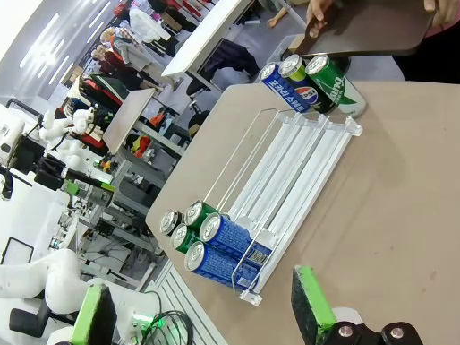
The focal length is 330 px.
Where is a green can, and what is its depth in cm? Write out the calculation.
Location: (184, 237)
Opposite edges: (174, 247), (192, 230)
Apparent size = √((192 − 174)² + (247 − 230)²) = 25 px
Physical size ≈ 4.7 cm
Depth = focal length × physical size / apparent size = 330 × 4.7 / 25 = 62.0 cm
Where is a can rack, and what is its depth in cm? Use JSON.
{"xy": [272, 204], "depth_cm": 65.3}
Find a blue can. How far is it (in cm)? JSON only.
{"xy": [270, 76], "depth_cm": 66.6}
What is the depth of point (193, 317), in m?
0.91
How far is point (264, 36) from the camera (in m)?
3.58
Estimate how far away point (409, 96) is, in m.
0.51
